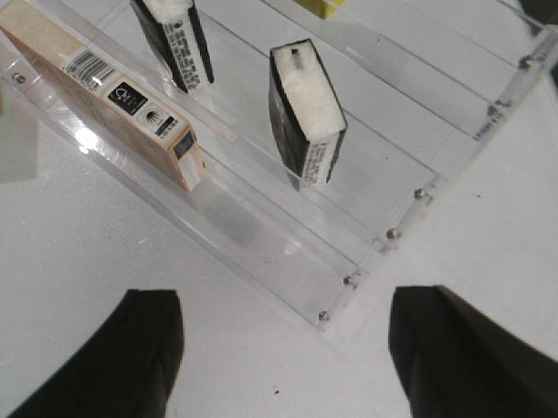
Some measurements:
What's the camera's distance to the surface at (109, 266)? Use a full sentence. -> The surface at (109, 266) appears at a camera distance of 338 mm.
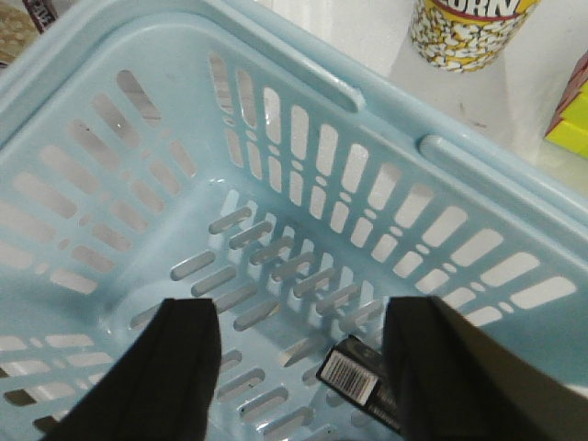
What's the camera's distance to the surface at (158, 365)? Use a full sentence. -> The surface at (158, 365) appears at a camera distance of 87 mm.
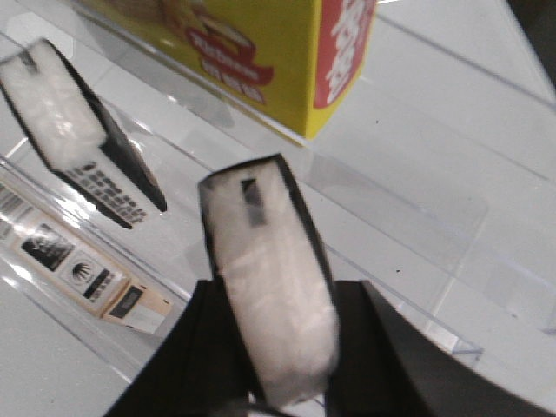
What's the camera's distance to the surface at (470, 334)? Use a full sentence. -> The surface at (470, 334) appears at a camera distance of 274 mm.
